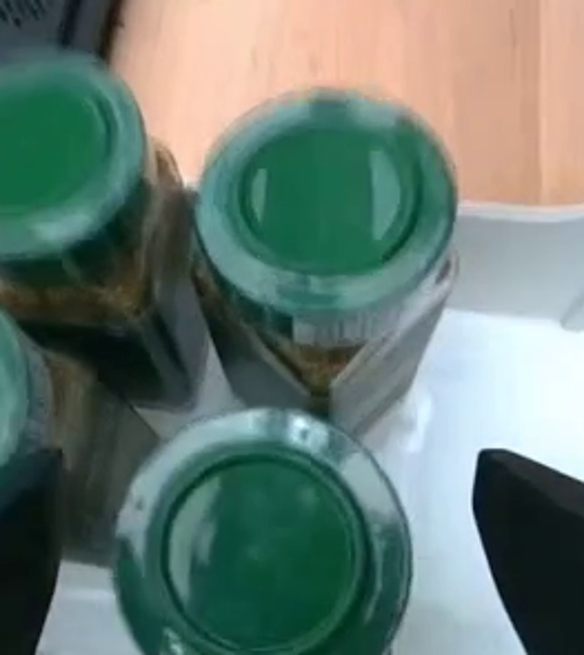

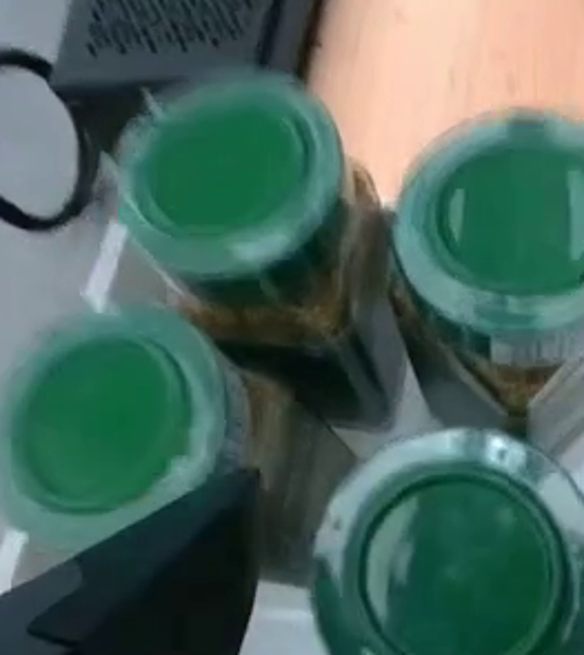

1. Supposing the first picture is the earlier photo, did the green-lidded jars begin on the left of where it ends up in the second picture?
yes
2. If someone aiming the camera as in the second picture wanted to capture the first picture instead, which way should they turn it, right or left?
right
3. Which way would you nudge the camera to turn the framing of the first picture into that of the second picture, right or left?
left
